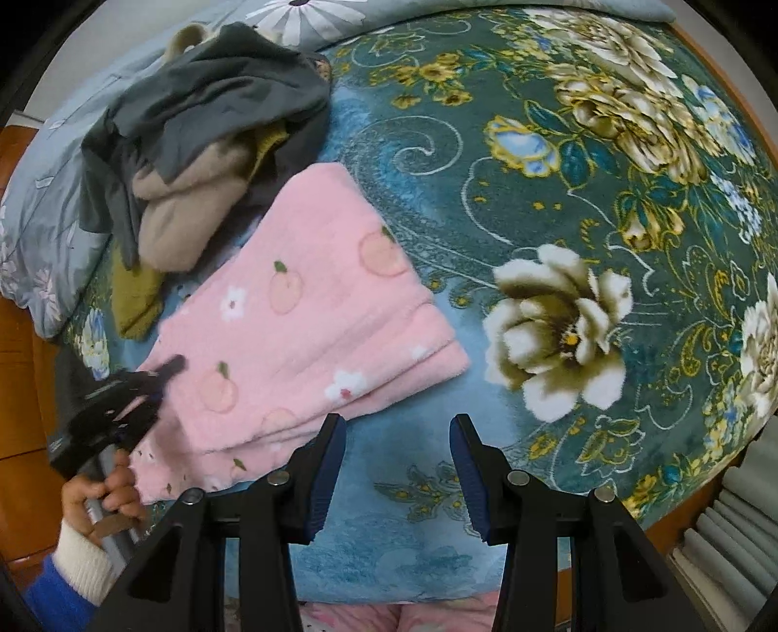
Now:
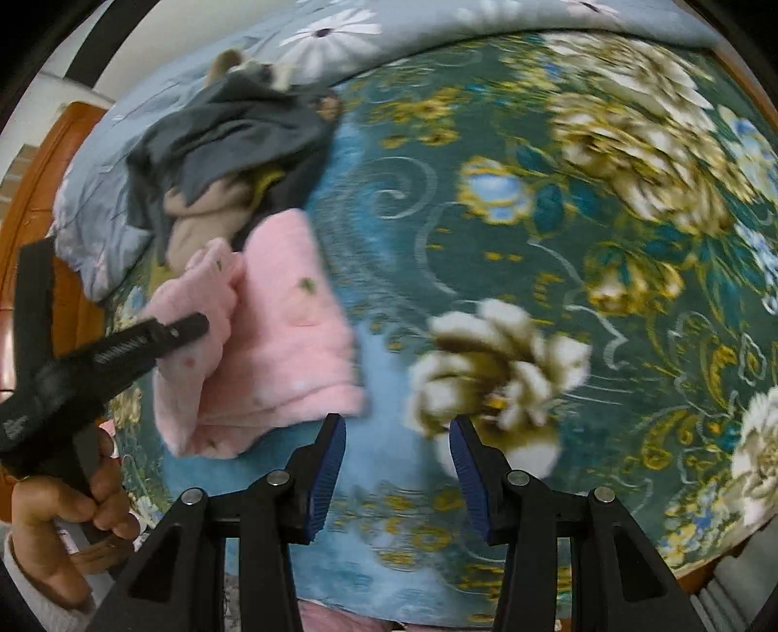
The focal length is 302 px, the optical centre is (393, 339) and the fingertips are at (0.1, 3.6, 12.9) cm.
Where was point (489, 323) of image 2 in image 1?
[550, 266]
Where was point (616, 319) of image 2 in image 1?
[644, 254]
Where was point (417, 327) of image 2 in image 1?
[479, 279]
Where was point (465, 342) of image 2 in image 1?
[531, 287]
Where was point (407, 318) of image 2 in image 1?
[466, 271]
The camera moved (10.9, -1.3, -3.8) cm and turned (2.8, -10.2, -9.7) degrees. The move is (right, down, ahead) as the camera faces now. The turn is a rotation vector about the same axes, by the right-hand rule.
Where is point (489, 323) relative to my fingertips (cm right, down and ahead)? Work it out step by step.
Same point in image 1: (550, 266)
Lens distortion: too large to triangulate
Estimated depth ≈ 25.5 cm
Right of the camera ≈ 8.5 cm
Down from the camera ≈ -1.5 cm
Offset = (right, down, depth) − fingertips = (8.5, -1.5, 25.5) − (0.1, 3.6, 12.9) = (8.4, -5.1, 12.6) cm
Between the fingers? no
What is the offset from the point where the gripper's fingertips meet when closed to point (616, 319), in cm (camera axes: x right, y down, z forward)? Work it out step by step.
Same point in image 1: (644, 254)
Lens distortion: too large to triangulate
Estimated depth ≈ 21.0 cm
Right of the camera ≈ 19.6 cm
Down from the camera ≈ -1.8 cm
Offset = (right, down, depth) − fingertips = (19.6, -1.8, 21.0) − (0.1, 3.6, 12.9) = (19.5, -5.4, 8.1) cm
Between the fingers? no
